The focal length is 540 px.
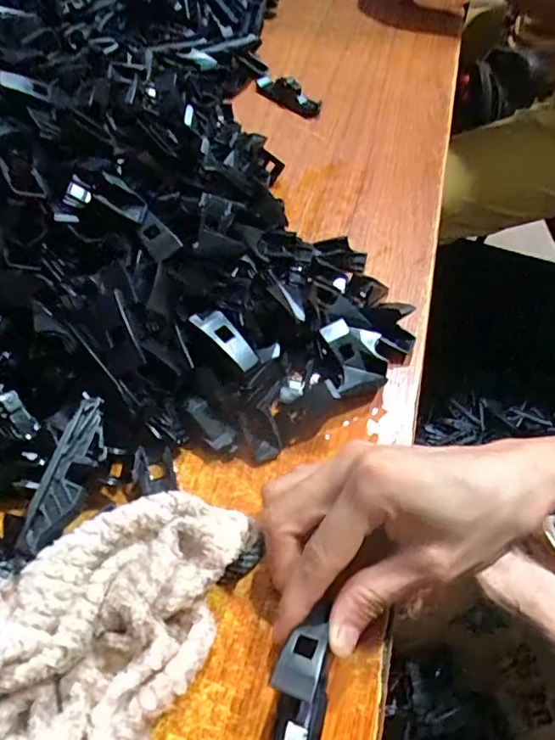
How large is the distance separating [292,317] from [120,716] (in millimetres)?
205

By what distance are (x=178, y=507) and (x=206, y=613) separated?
47mm

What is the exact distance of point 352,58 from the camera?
571mm

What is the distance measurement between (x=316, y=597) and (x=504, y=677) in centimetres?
45.9

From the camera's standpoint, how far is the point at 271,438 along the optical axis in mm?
289

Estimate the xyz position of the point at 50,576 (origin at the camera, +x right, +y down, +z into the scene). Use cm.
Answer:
(-9.3, 8.5, 22.0)

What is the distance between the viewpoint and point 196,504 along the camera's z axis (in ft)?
0.794

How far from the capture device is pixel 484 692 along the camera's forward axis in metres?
0.554

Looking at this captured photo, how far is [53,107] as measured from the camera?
1.059 ft

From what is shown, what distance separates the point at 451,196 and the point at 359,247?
0.337 metres

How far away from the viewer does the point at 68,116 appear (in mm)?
322

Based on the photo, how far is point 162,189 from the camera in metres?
0.324

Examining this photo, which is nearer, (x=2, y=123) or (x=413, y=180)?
(x=2, y=123)

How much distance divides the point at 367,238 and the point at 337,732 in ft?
0.998

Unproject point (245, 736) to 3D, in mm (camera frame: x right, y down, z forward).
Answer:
(-13, 146, 214)

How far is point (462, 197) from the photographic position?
0.662 m

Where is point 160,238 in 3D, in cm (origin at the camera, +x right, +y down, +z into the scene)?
(-6.4, -7.2, 29.5)

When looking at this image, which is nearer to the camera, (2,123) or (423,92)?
(2,123)

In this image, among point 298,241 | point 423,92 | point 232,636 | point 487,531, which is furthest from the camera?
point 423,92

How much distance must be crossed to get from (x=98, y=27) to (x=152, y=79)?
21.1 cm

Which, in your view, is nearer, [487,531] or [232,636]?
[487,531]

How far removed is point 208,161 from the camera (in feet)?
1.177

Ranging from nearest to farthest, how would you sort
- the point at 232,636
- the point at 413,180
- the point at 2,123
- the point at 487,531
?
the point at 487,531 → the point at 232,636 → the point at 2,123 → the point at 413,180
